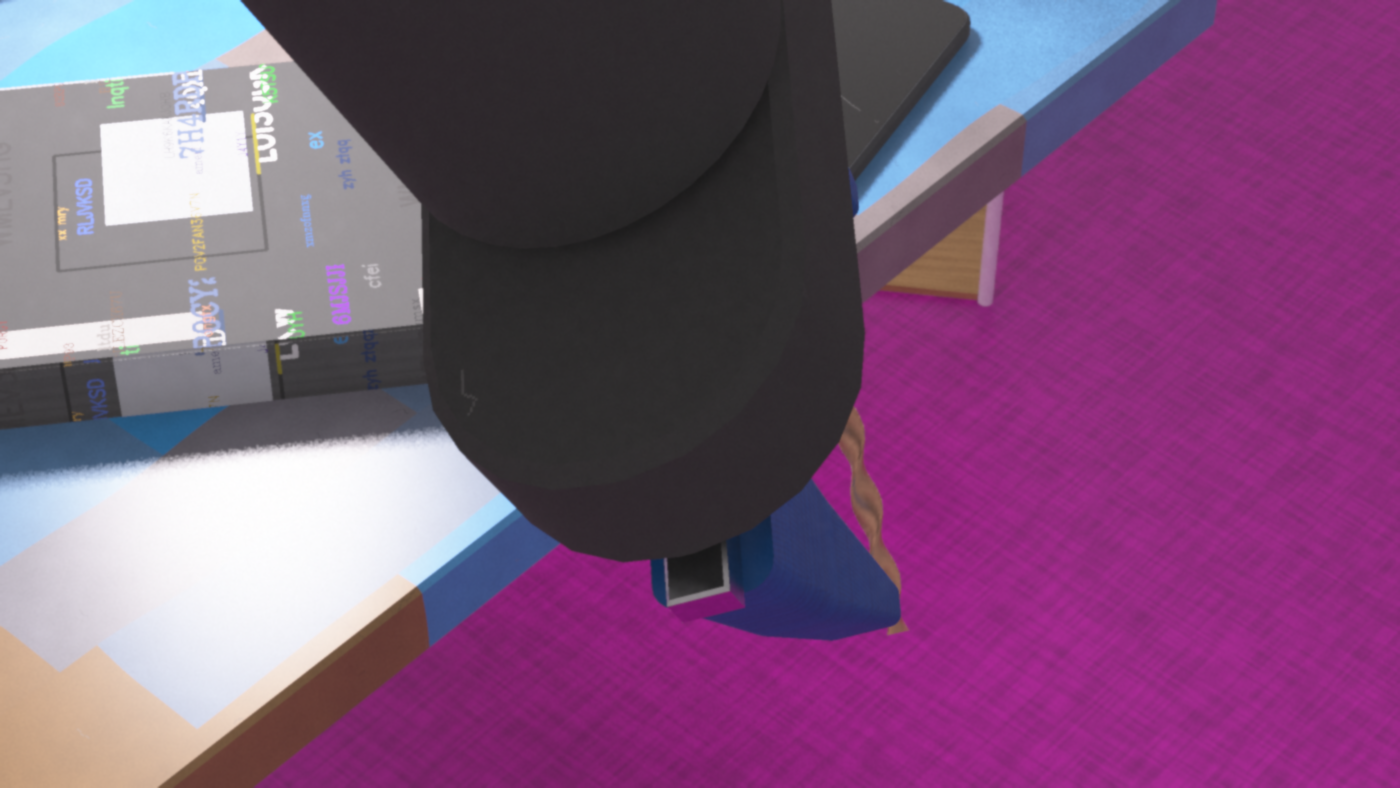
[request] Where along the depth axis is the surface at (67, 396), counting from the camera? Give it in centimeters.
[reply] 100.5 cm
[request] Where along the depth axis is the surface at (574, 570), counting from the camera? Give it in centimeters.
[reply] 224.7 cm
[request] Where along the depth axis is the surface at (923, 93), counting from the camera? Give it in centimeters.
[reply] 113.1 cm
[request] Where along the depth axis is the surface at (857, 63), counting from the camera? Give it in centimeters.
[reply] 113.3 cm
[request] Where along the depth axis is the surface at (868, 413), counting from the camera? Give it in centimeters.
[reply] 236.2 cm
[request] Where along the depth axis is the surface at (319, 110), counting from the camera? Give it in centimeters.
[reply] 108.5 cm
[request] How far does the camera sit from the surface at (284, 362)? Give it in centimeters.
[reply] 101.0 cm
